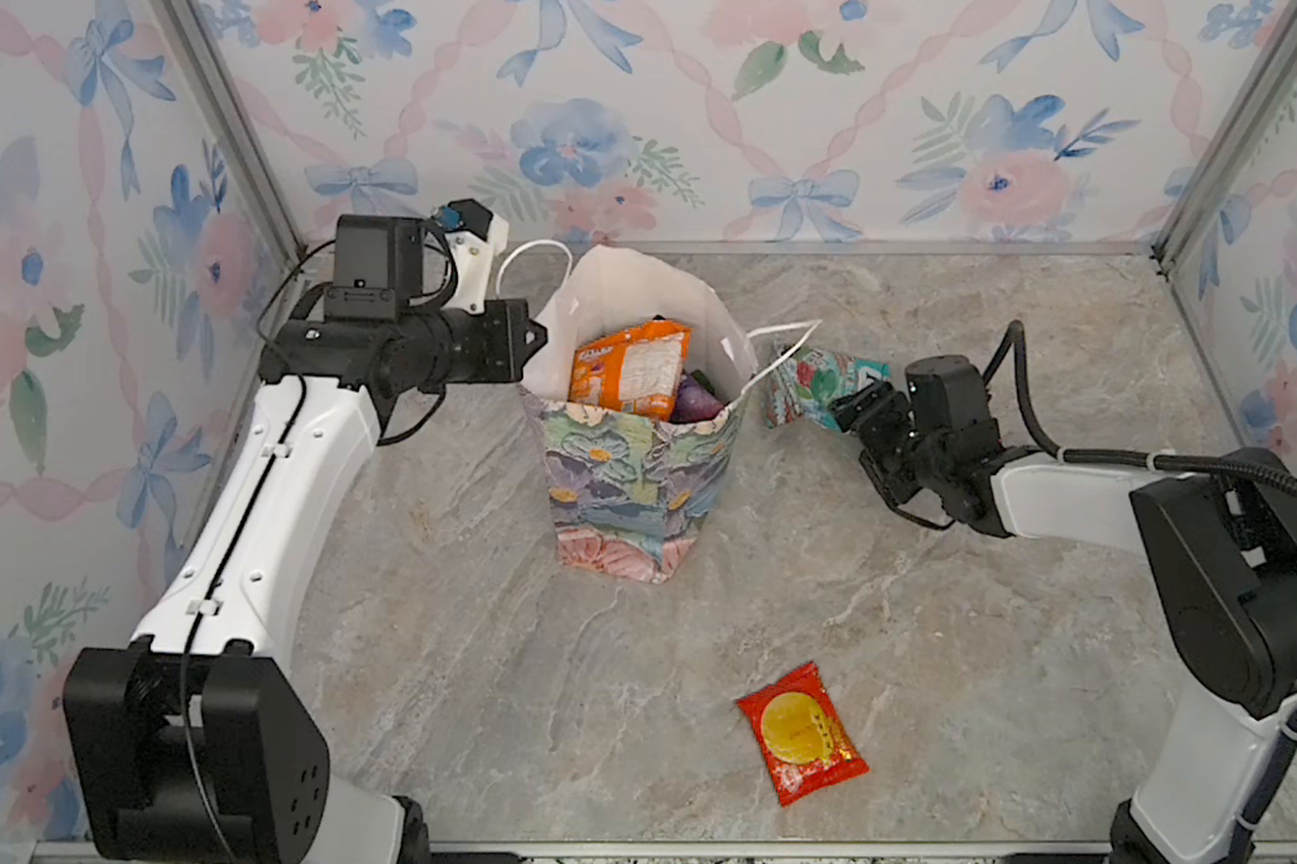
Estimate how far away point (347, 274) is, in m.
0.627
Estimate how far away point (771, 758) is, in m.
0.822
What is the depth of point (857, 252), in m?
1.238
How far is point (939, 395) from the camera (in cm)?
79.8
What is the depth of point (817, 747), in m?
0.823
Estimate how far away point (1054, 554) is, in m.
0.960
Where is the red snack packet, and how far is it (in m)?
(805, 744), 0.825 m
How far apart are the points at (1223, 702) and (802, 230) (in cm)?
82.9
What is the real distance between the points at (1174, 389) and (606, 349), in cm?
68.7
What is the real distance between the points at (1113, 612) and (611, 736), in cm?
50.9
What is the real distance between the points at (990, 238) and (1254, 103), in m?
0.340
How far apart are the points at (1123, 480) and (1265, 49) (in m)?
0.705
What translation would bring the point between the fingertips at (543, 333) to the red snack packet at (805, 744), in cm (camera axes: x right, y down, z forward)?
23.4, 36.8, 0.0
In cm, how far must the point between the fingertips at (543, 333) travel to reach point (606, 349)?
9.3
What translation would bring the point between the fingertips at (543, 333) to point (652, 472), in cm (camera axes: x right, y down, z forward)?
9.8, 11.9, -3.1
